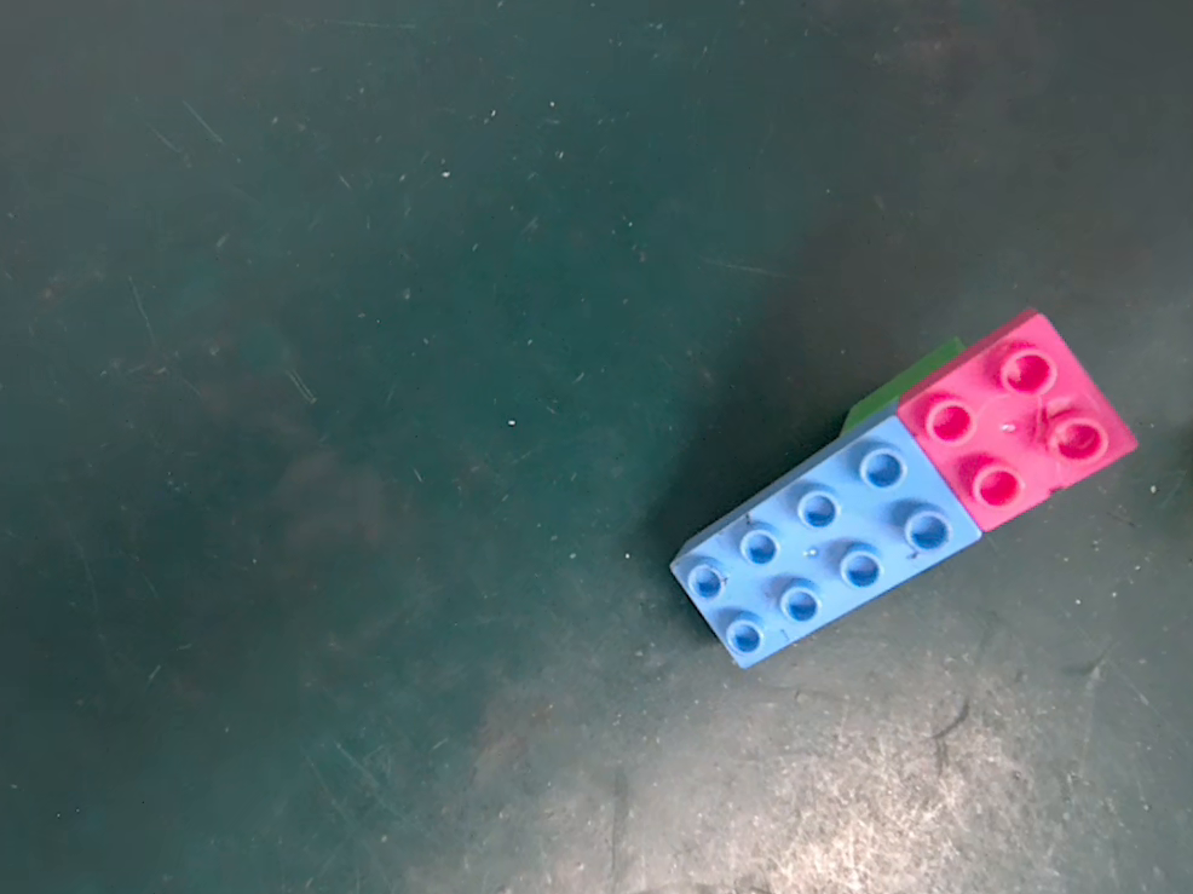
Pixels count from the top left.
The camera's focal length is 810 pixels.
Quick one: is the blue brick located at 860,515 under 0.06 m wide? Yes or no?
Yes.

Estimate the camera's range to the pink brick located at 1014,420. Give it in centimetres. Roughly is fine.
16 cm.

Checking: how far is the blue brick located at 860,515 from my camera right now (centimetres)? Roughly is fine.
17 cm.

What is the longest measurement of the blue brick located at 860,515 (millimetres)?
58 mm.

